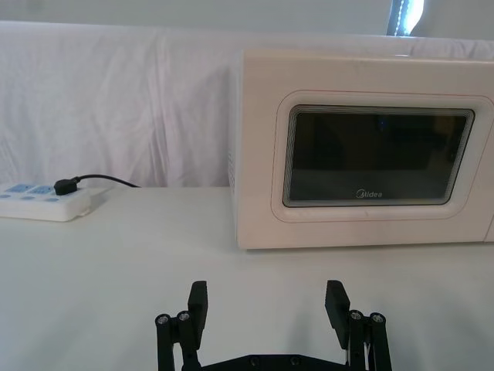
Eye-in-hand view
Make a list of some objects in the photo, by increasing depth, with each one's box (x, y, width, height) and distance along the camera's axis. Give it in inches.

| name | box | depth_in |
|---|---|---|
| white microwave oven | [228, 50, 266, 199] | 14.1 |
| white power strip | [0, 183, 90, 39] | 18.8 |
| black power plug | [53, 179, 25, 17] | 19.6 |

